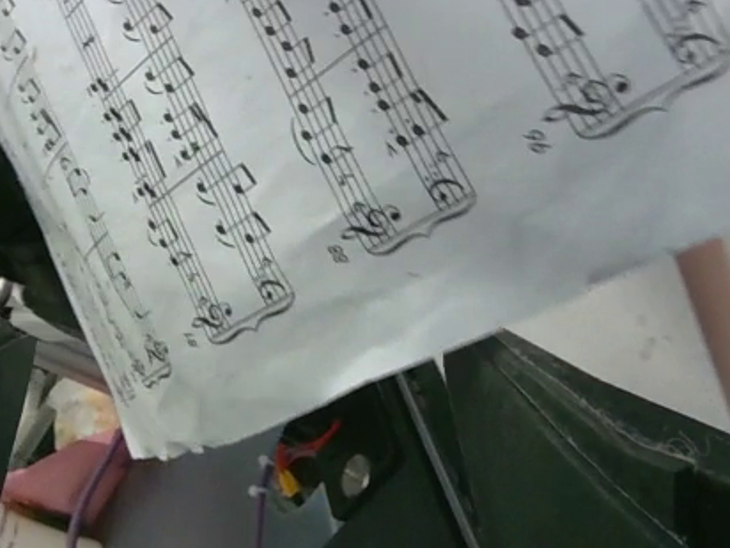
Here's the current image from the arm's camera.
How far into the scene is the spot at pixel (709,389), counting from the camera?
It's 362 millimetres away.

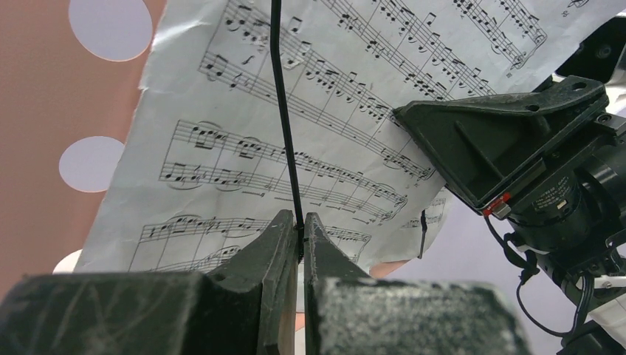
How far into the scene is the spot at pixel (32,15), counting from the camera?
It's 81 millimetres away.

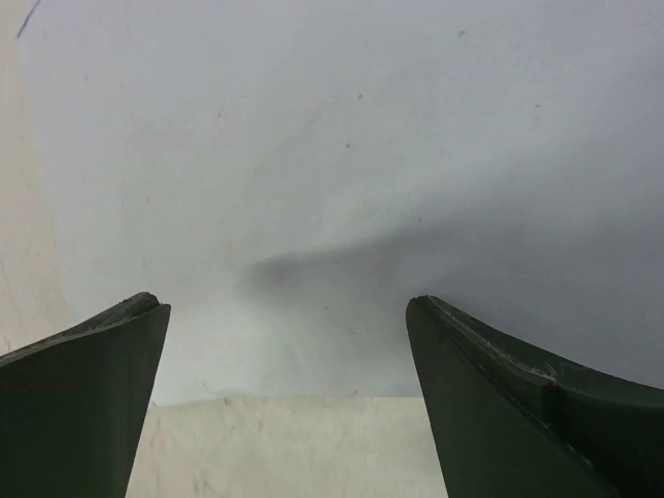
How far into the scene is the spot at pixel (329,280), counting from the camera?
It's 166 millimetres away.

